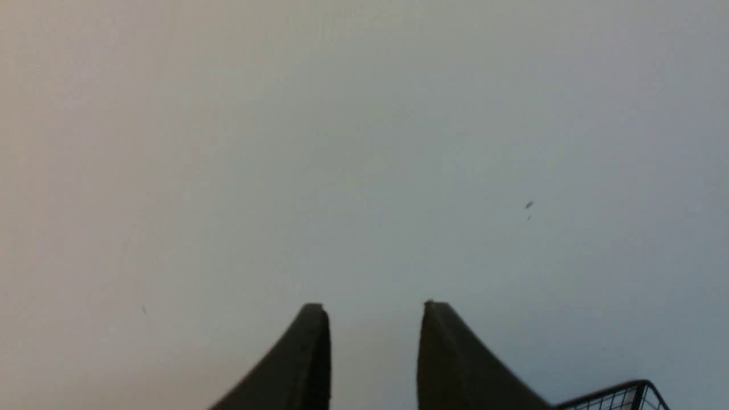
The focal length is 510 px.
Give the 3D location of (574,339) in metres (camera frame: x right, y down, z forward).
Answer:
(0.137, 0.084, 0.340)

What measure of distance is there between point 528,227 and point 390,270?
3.34 inches

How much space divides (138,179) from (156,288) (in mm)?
58

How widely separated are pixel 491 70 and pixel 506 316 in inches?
5.83

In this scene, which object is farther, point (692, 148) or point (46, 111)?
point (692, 148)

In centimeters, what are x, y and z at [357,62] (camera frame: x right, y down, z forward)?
(-0.4, -7.5, 25.8)

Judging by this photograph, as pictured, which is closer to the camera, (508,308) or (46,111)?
(46,111)

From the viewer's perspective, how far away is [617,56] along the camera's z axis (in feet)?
0.932

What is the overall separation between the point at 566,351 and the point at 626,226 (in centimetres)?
9.2

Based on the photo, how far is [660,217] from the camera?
321mm

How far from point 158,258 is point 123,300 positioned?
0.096 ft

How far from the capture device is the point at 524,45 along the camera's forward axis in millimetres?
271

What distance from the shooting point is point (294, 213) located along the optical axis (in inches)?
10.67

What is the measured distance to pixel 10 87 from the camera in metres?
0.232

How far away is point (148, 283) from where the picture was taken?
269mm

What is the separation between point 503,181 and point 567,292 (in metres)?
0.091

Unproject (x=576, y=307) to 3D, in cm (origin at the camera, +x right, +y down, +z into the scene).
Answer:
(13.4, 6.1, 33.0)

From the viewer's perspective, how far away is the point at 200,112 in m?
0.252

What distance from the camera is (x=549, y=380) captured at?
1.149ft

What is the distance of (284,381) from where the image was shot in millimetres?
81
